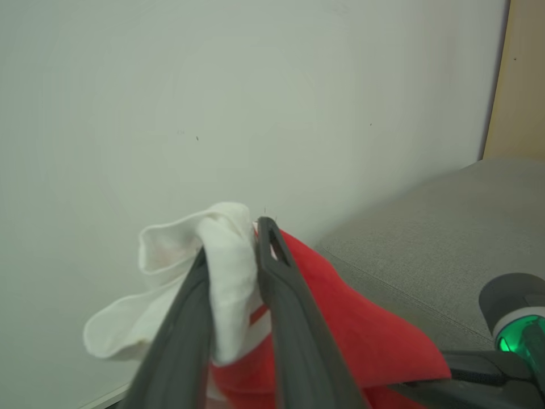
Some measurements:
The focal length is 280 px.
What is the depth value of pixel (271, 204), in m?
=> 0.725 m or so.
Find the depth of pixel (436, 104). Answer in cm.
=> Estimated at 108.2 cm.
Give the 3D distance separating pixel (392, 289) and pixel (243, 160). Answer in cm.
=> The distance is about 40.4 cm.
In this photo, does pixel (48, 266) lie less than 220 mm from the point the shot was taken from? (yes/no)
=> No.
